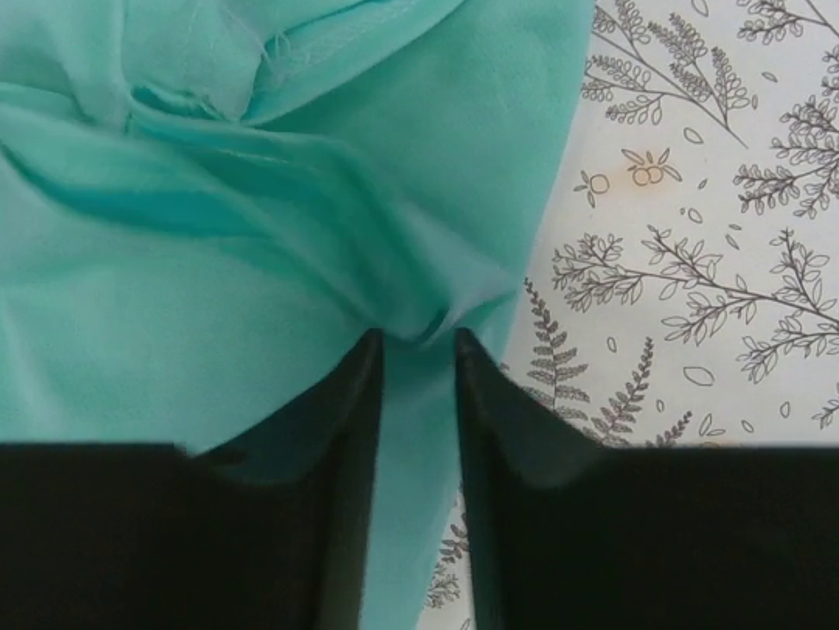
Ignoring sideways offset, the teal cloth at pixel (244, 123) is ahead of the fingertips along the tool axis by two inches.
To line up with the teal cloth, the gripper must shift left.
